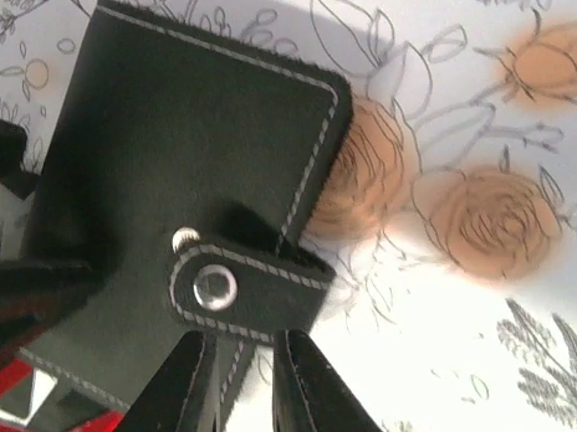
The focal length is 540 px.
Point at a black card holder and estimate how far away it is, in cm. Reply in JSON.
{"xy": [205, 121], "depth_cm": 13.0}
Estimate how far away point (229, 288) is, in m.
0.122
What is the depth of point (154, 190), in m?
0.136
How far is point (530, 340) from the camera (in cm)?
12.8
